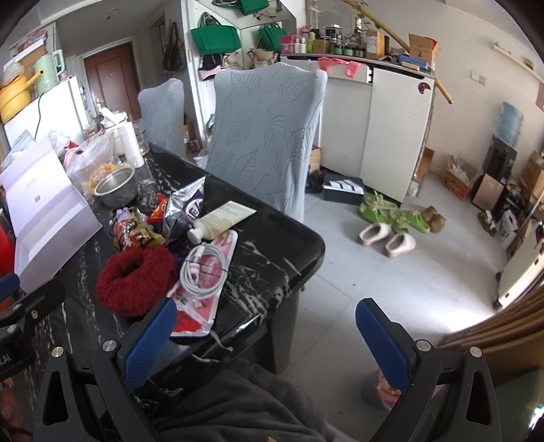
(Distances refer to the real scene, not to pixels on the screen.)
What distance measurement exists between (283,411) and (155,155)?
70.3 centimetres

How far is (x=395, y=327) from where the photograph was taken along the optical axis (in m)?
0.073

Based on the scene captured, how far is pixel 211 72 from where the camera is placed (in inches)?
63.54

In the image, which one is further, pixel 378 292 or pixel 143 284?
pixel 378 292

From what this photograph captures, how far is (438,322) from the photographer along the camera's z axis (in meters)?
0.792

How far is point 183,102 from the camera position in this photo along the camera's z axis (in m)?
0.708

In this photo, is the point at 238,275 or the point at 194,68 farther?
the point at 194,68

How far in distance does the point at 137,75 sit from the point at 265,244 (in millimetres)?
4103

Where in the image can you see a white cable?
(202, 270)

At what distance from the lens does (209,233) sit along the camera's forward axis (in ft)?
0.883

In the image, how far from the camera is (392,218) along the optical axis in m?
1.320

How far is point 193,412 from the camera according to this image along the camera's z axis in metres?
0.240

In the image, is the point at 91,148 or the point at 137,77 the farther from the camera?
the point at 137,77

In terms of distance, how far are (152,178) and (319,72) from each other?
1.507 ft

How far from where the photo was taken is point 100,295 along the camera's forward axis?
0.568 ft

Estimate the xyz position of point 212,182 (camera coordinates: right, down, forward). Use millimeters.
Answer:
(-113, -74, 402)

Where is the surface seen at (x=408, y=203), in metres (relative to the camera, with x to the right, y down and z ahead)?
(1.089, -0.156, 1.483)

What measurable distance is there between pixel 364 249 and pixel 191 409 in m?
1.176
